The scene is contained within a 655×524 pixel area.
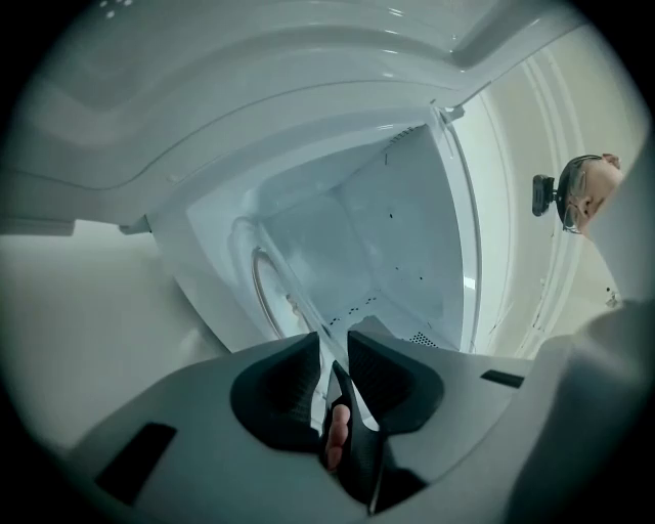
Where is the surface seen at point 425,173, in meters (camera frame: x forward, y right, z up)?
(0.120, 0.090, 0.081)

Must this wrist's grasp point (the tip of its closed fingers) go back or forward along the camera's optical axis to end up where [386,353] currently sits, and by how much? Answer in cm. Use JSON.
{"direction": "back", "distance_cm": 4.3}

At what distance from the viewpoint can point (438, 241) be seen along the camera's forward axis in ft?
0.49

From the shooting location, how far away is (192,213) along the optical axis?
0.07m

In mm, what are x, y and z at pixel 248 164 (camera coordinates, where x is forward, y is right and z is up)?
(71, -44, 52)

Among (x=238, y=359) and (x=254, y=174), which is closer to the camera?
(x=238, y=359)

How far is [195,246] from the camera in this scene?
7.2 centimetres

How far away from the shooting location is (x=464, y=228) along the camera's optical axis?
0.12m

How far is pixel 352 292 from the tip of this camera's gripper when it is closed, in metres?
0.27

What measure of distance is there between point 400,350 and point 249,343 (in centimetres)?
9.6

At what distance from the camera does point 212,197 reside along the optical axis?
0.07 m

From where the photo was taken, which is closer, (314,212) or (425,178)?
(425,178)

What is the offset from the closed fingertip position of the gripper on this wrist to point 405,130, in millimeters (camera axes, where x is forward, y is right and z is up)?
(1, 64, 175)

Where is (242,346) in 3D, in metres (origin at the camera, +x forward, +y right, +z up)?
(0.092, -0.061, -0.061)

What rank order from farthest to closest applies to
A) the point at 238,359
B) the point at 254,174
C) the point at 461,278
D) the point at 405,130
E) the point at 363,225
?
the point at 363,225 > the point at 461,278 > the point at 405,130 > the point at 254,174 > the point at 238,359

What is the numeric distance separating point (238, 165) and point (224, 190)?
0.79 inches

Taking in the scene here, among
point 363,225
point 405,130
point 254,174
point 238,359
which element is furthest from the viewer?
point 363,225

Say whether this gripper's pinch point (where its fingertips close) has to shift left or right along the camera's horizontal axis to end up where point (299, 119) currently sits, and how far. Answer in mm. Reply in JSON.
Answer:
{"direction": "left", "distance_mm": 22}

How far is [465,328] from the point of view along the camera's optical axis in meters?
0.17

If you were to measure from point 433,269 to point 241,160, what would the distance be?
22.6 centimetres

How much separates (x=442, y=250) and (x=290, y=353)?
17.8 centimetres

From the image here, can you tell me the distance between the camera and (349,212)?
1.079 feet

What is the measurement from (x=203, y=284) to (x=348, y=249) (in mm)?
307

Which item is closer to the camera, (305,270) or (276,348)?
(276,348)

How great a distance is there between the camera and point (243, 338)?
0.09m

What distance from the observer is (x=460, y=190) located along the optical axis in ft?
0.35
